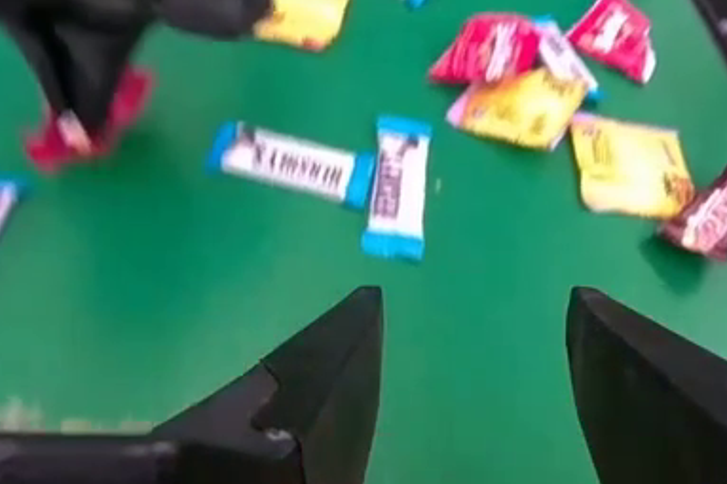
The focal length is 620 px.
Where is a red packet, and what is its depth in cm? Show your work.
Location: (490, 55)
Endpoints: (447, 49), (536, 49)
Size in the image = 536 - 447 = 89 px
True size ≈ 6.1 cm
Distance from the camera = focal length * true size / size in the image = 620 * 6.1 / 89 = 42.5 cm
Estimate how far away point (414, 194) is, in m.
0.353
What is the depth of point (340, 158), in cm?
36.3
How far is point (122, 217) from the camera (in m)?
0.321
